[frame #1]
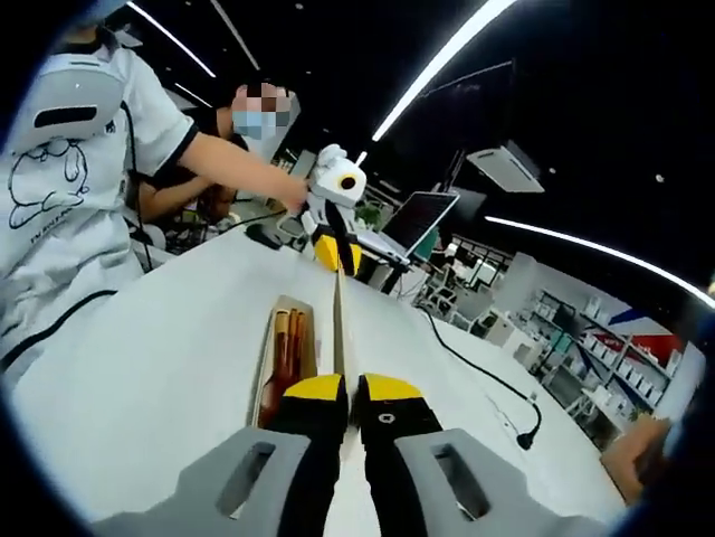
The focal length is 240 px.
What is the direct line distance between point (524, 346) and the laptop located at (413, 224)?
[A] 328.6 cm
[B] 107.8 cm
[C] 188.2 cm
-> A
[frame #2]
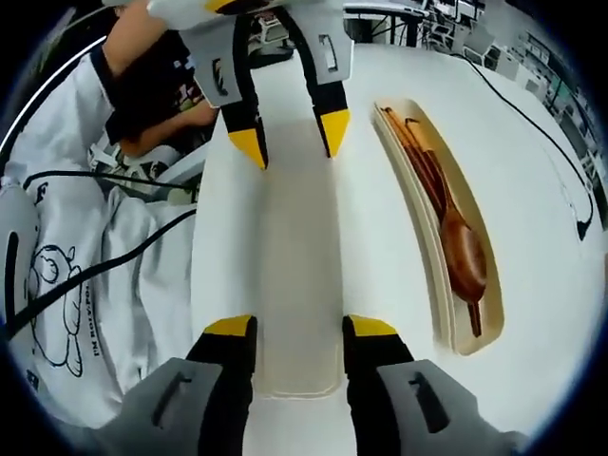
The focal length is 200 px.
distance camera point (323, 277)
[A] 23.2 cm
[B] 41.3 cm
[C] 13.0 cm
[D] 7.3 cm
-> C
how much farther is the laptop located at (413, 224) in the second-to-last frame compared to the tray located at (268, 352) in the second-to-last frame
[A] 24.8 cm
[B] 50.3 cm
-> B
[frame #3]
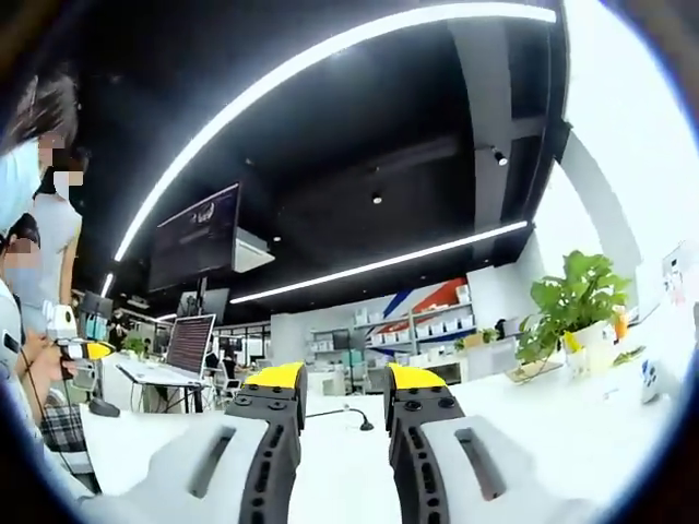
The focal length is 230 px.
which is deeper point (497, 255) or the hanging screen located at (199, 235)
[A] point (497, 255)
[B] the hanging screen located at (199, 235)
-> A
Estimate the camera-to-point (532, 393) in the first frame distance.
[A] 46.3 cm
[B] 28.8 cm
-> B
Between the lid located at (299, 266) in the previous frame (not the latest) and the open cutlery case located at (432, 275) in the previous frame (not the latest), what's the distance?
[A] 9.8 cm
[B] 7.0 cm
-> A
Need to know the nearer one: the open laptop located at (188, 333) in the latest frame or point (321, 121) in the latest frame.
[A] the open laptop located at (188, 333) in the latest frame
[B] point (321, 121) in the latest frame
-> A
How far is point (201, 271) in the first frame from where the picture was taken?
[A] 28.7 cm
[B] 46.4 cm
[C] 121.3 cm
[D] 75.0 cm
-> A
